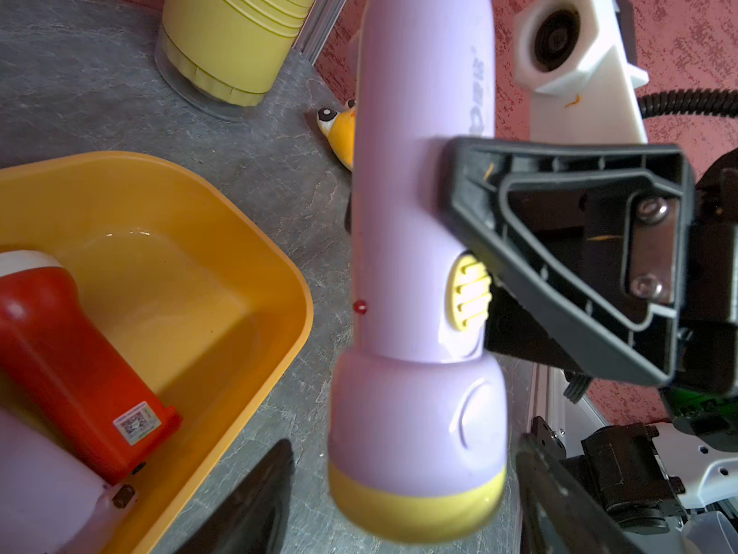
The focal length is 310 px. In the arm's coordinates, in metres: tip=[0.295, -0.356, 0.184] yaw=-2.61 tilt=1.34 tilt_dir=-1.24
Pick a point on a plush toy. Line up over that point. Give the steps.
Plush toy: at (336, 123)
Going straight down, the gripper lands at: (405, 450)
Gap right in the picture ≈ -0.034 m
Gap up in the picture ≈ 0.427 m
Picture right, in the arm's axes = (cos(yaw), sin(yaw)) = (cos(-2.61), sin(-2.61)) = (-0.862, -0.507)
Picture up, in the arm's axes = (-sin(yaw), cos(yaw)) = (0.507, -0.862)
Move = gap right × picture right + gap up × picture up = -0.034 × (-0.862, -0.507) + 0.427 × (0.507, -0.862) = (0.246, -0.351) m
Target = tip + move = (0.295, -0.356) + (0.246, -0.351) = (0.541, -0.707) m
Length of the move = √(0.246² + (-0.351)²) = 0.429 m
Lined up before moving (within 0.02 m)? 0.429 ≥ 0.02, so no
